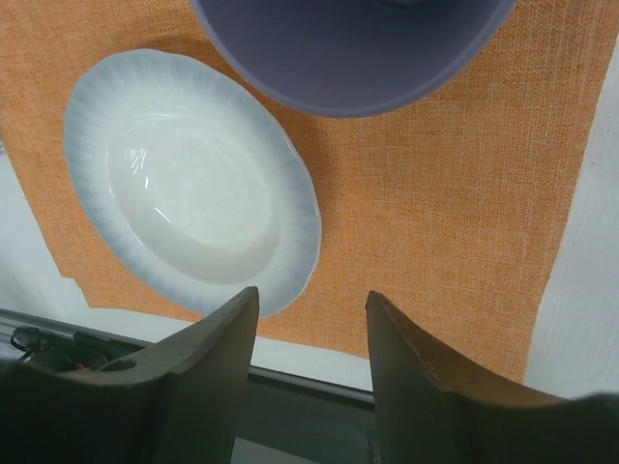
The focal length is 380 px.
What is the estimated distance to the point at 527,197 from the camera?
21.3 centimetres

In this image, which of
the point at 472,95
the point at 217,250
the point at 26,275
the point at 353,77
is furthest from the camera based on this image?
the point at 26,275

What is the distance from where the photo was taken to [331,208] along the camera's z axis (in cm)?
26.8

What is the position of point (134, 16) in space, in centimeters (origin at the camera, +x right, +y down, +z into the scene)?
(-11.5, -14.4, 24.4)

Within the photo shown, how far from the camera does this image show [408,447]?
0.281 feet

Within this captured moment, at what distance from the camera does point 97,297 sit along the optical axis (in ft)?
1.365

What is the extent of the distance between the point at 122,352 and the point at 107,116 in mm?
358

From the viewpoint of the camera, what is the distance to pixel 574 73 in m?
0.176

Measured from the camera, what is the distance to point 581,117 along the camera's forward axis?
0.187m

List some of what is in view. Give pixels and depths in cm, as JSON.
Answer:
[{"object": "plate", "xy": [189, 178], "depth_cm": 29.1}, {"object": "cup", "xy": [353, 49], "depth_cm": 12.7}]

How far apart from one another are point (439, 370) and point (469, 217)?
7.00 inches

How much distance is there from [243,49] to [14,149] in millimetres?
355

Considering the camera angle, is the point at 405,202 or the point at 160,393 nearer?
the point at 160,393

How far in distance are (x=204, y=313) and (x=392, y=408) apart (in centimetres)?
25.2

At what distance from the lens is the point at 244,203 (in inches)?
11.26

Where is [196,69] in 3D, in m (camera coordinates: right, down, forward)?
(-0.064, -0.095, 0.211)

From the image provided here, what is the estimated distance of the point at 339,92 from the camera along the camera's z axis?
0.109 m

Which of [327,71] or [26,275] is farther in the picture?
[26,275]
